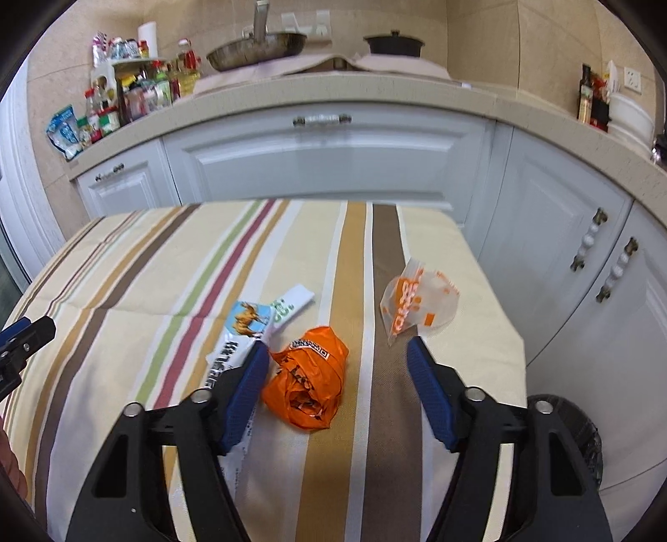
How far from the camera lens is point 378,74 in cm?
38.1

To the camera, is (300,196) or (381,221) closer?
(381,221)

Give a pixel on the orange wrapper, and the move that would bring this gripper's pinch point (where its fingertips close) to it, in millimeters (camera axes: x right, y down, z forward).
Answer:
(310, 382), offset (-13, 9, -21)

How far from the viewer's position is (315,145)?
0.496 metres

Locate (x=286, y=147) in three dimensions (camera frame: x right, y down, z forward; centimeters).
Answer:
(-11.0, -28.8, 49.5)

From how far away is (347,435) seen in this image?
120mm

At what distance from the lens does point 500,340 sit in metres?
0.158

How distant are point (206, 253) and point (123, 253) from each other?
158mm

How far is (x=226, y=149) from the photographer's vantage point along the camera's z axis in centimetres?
48.5

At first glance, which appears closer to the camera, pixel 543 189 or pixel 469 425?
pixel 469 425

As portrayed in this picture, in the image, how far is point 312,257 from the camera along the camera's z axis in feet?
0.768

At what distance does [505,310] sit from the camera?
535mm

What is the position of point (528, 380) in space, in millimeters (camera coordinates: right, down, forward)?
(425, 224, 419)

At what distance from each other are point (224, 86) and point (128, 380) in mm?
672

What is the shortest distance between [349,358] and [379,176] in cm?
49.8

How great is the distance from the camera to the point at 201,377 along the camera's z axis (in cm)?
14.5

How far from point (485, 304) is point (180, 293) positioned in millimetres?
266
